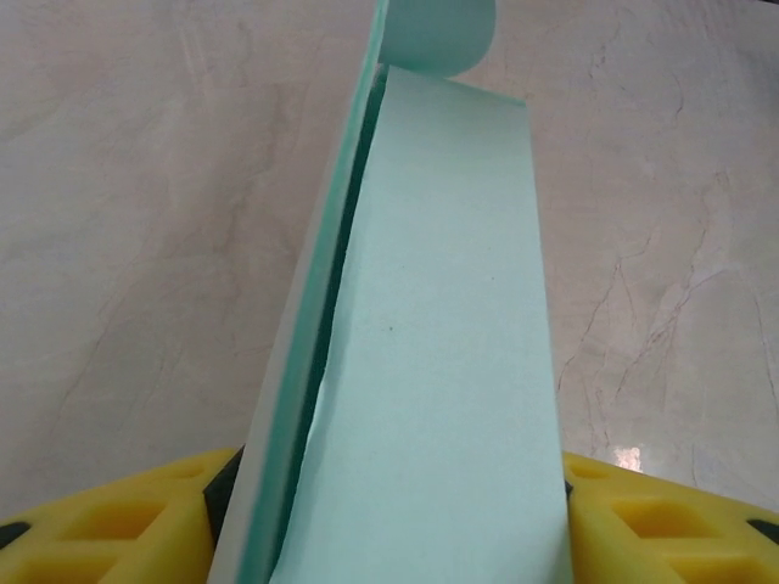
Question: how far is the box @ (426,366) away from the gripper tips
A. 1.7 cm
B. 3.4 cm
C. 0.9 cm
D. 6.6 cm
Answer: B

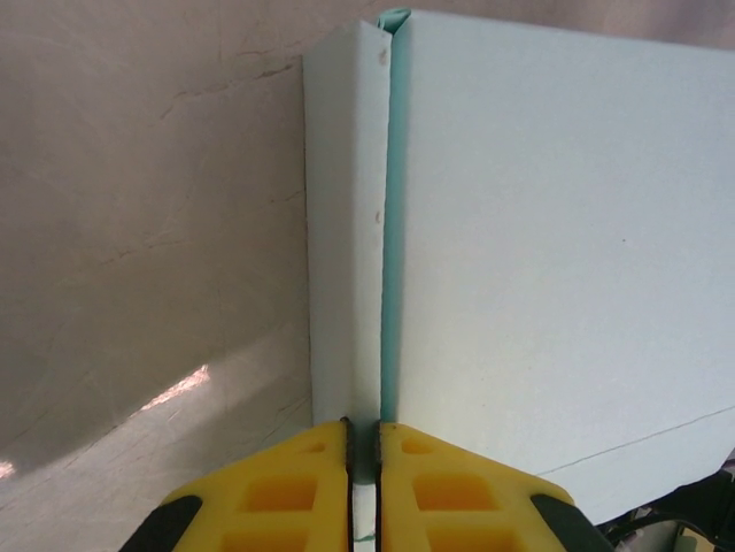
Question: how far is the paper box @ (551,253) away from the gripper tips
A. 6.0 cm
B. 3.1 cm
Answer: A

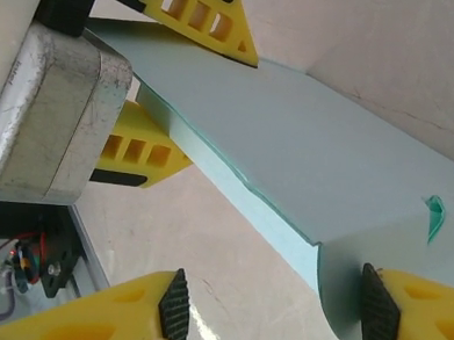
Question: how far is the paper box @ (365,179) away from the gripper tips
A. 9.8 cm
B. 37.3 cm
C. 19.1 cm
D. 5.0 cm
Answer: D

